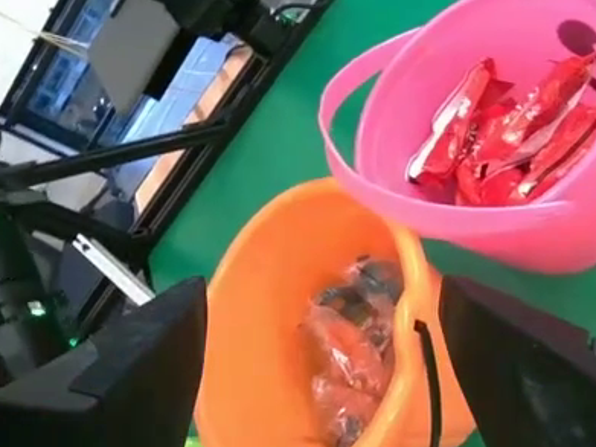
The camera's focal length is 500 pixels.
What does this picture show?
It shows a pink bucket with red wrapped packets and an orange bucket with clear-wrapped items on a green surface, with dark gripper fingers at the bottom edge.
Which one is closer to the lens, the point at x=473, y=35 or the point at x=145, y=284, in this image?
the point at x=473, y=35
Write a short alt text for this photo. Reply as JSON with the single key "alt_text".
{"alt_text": "Two plastic buckets holding wrapped items on a green surface, seen from a gripper camera"}
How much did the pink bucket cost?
Can't tell from the photo.
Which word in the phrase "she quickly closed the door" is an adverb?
The adverb is "quickly".
The orange bucket @ x=249, y=287 — depth (millimetres)?
317 millimeters
